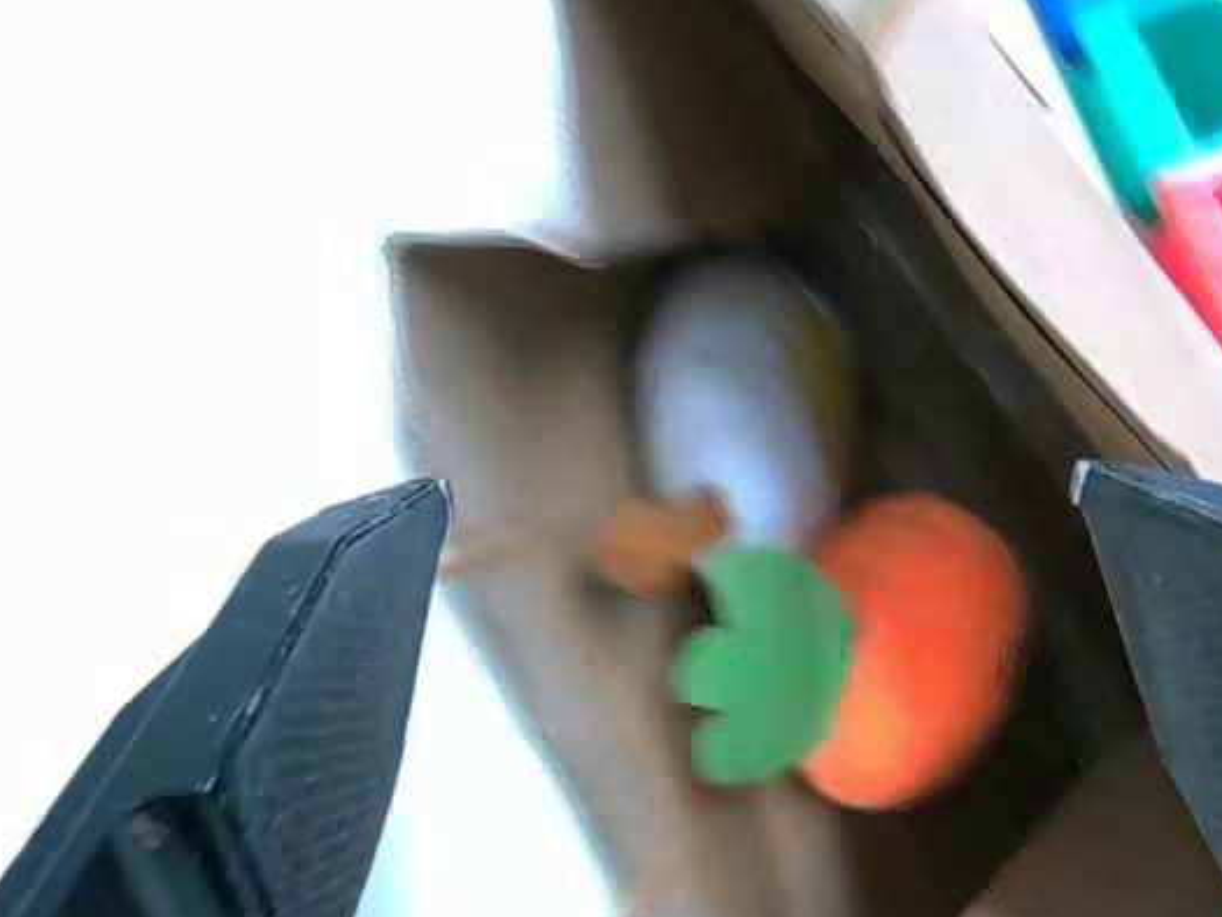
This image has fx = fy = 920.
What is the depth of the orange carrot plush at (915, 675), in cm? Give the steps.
Actual size ≈ 6.4 cm
Edges: (907, 804), (928, 493)
Size in pixels = √((928 - 907)² + (804 - 493)²) = 312 px
Distance = focal length · actual size / size in pixels = 920 · 6.4 / 312 = 18.9 cm
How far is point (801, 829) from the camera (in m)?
0.185
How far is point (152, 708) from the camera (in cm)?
6.1
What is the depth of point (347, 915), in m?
0.072
